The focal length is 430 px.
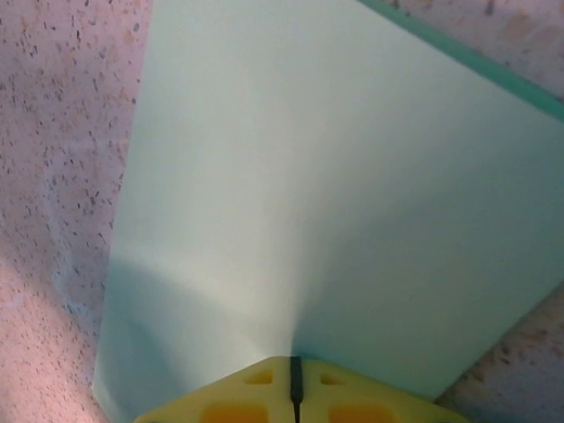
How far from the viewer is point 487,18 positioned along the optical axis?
0.053 meters

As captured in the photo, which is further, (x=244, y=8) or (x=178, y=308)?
(x=178, y=308)

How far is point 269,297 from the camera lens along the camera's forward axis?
9.4 centimetres

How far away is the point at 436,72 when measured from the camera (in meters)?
0.059

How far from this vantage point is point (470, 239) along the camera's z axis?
0.061m

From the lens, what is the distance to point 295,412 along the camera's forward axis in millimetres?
65

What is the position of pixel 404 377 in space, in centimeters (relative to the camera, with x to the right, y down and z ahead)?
(2.2, 3.0, 7.5)

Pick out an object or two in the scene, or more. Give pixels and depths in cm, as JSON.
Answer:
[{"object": "table", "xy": [31, 118], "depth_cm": 15.7}]

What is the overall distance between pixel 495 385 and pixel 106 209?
0.117 m

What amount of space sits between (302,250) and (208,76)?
0.041m

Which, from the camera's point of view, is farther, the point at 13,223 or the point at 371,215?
the point at 13,223

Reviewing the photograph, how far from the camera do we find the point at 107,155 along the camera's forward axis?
4.99 inches

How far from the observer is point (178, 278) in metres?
0.117

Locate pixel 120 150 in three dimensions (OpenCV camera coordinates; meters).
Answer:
(-0.045, -0.017, 0.121)

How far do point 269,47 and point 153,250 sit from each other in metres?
0.070

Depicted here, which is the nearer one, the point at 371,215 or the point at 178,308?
the point at 371,215

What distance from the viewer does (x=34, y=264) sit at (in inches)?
7.83

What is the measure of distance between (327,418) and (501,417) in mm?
28
